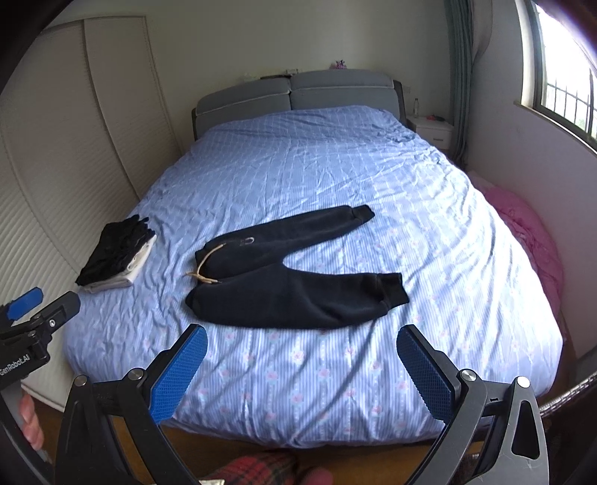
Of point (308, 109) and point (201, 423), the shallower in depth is point (201, 423).
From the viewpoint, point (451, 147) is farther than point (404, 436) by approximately 4 feet.
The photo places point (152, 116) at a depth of 5 feet.
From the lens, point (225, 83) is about 5 feet away.
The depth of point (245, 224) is 2 feet.
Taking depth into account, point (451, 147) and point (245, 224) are 7 feet apart.
